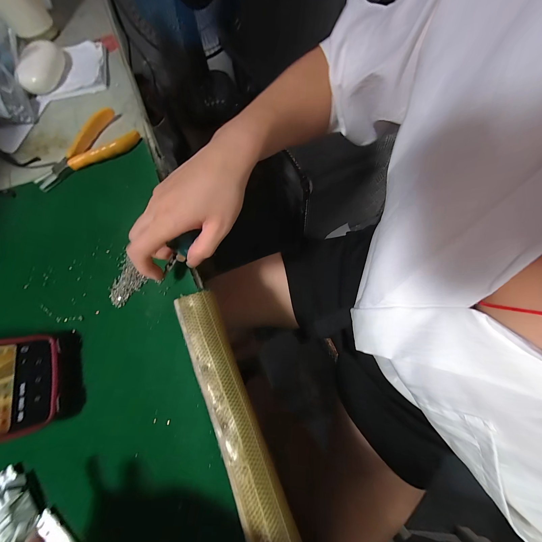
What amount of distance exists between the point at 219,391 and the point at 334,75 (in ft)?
1.12

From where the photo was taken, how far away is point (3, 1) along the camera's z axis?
0.37 m

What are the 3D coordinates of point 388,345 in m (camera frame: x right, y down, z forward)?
(0.105, 0.066, 0.208)

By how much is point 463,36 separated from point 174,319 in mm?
322

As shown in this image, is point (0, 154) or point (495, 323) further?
point (0, 154)

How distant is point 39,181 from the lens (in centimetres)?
31.0

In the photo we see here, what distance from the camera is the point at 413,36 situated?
0.590 feet

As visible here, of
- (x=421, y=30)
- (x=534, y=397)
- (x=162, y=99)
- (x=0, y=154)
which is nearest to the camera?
(x=534, y=397)

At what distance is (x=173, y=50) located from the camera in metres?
0.69

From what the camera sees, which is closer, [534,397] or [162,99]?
[534,397]

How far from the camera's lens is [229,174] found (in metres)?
0.20

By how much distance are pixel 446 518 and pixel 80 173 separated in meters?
1.34

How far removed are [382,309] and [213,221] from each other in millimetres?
175

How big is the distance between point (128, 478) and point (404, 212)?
1.053ft

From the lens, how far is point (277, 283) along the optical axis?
426 mm

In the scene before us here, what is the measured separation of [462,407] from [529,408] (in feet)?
0.13

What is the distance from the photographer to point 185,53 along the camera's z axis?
70.2cm

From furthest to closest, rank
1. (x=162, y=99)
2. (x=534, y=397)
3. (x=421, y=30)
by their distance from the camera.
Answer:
(x=162, y=99) > (x=421, y=30) > (x=534, y=397)

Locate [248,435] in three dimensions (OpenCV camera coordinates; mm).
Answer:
(-20, 148, 209)

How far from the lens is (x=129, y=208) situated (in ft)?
0.97

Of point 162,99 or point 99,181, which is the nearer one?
point 99,181

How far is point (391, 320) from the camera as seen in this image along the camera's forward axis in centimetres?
21.0

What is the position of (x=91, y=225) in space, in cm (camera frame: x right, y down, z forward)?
(-22.3, -5.6, 28.9)
